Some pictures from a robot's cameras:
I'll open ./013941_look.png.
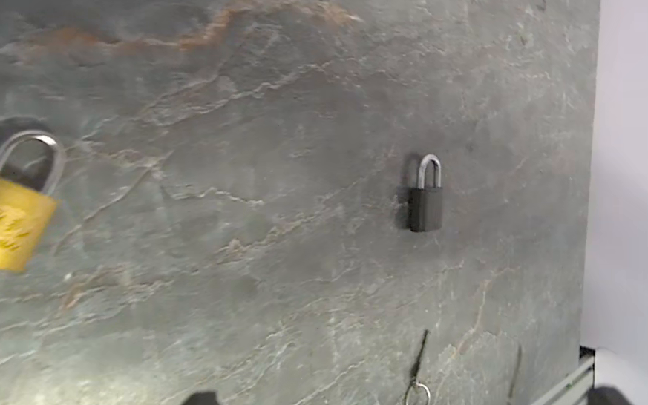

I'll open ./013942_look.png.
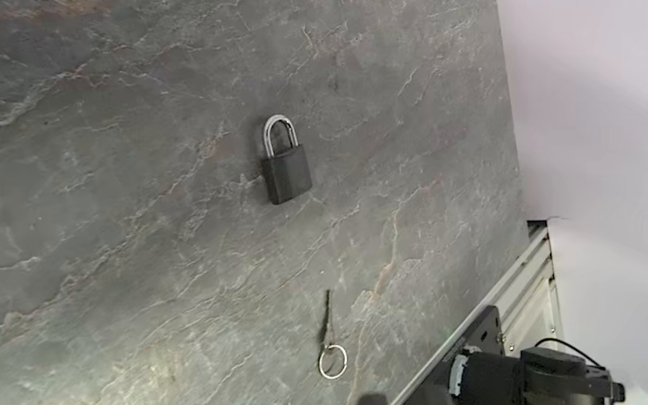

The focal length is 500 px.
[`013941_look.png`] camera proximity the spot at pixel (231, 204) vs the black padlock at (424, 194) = spot at pixel (231, 204)
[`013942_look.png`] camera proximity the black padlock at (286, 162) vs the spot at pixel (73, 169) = spot at pixel (73, 169)
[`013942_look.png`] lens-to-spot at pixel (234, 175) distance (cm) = 31
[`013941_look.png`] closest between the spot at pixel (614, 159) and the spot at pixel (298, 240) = spot at pixel (298, 240)
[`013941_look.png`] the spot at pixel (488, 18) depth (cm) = 41
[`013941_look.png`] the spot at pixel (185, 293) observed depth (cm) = 24
